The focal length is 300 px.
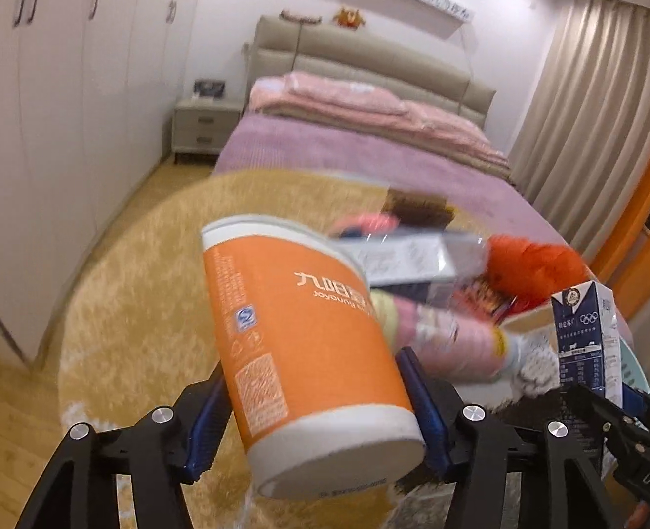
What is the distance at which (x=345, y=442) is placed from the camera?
0.212 ft

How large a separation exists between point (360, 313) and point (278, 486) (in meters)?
0.061

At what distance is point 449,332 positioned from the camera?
19.3 centimetres

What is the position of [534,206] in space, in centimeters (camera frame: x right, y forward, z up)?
(174.1, 206.8, 50.4)

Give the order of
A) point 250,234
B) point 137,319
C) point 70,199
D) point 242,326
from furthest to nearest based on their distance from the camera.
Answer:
1. point 70,199
2. point 137,319
3. point 250,234
4. point 242,326

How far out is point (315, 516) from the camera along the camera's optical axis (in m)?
0.135

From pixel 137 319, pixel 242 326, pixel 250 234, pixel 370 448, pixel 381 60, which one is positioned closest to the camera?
pixel 370 448

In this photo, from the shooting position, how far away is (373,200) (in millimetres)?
421

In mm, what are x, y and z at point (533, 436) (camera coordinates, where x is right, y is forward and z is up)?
(62, 63, -49)

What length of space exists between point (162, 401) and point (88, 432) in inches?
5.15

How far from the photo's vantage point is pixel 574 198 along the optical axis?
65.30 inches

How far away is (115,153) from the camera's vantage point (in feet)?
3.909

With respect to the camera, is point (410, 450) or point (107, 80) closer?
point (410, 450)

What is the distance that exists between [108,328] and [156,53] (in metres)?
1.859

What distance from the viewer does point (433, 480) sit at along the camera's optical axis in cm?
16.1

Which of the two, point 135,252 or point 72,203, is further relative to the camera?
point 72,203

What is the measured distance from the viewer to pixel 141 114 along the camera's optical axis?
1.364 meters

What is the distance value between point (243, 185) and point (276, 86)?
1413 mm

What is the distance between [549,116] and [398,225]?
8.731 ft

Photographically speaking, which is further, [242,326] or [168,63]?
[168,63]

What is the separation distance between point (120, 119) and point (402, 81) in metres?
1.869

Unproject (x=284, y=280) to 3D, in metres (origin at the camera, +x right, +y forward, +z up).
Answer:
(-0.013, 0.097, -0.005)

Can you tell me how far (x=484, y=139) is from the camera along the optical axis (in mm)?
1801
